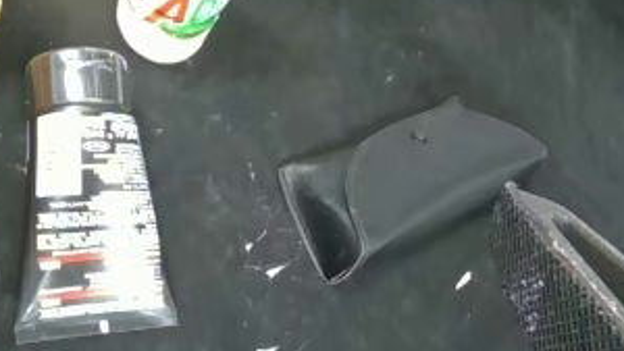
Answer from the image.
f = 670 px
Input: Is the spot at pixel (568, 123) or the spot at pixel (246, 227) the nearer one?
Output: The spot at pixel (246, 227).
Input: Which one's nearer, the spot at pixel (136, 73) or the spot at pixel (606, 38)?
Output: The spot at pixel (136, 73).
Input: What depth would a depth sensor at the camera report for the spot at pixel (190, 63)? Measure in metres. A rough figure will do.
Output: 0.38 m.
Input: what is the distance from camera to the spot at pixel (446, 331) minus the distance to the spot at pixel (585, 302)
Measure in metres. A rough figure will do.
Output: 0.29 m.
